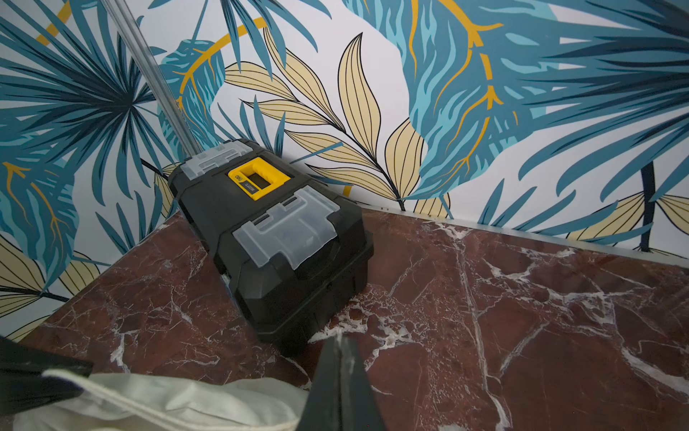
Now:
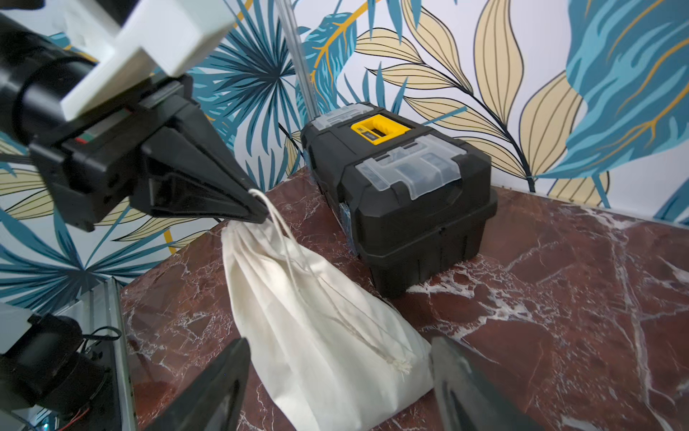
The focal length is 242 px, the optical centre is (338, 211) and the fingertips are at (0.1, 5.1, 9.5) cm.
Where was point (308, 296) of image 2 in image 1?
out of view
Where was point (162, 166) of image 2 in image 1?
out of view
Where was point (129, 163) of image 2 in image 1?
out of view
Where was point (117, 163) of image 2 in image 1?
out of view
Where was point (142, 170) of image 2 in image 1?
out of view
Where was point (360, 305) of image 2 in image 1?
[242, 417]
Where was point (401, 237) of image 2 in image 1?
[290, 305]
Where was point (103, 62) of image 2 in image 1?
out of view
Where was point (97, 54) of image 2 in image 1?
out of view
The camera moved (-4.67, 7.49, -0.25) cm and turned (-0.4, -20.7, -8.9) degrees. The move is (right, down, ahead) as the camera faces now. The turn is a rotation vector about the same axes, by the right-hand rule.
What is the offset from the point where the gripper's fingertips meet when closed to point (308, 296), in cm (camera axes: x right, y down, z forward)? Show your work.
Match in image 1: out of view, so can't triangulate
Depth by eye ≈ 20.1 cm
Right of the camera ≈ -2.5 cm
Down from the camera ≈ 6.5 cm
Offset = (right, down, depth) - fingertips = (-2.5, 6.5, 20.1) - (0.1, 5.1, 9.5) = (-2.6, 1.4, 10.6) cm
Between the fingers? no
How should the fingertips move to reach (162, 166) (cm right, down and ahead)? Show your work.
Match in image 1: out of view, so can't triangulate
Depth by eye ≈ 14.3 cm
Right of the camera ≈ -10.4 cm
Down from the camera ≈ -2.5 cm
Offset = (right, down, depth) - fingertips = (-10.4, -2.5, 14.3) - (0.1, 5.1, 9.5) = (-10.5, -7.6, 4.8) cm
Between the fingers? no
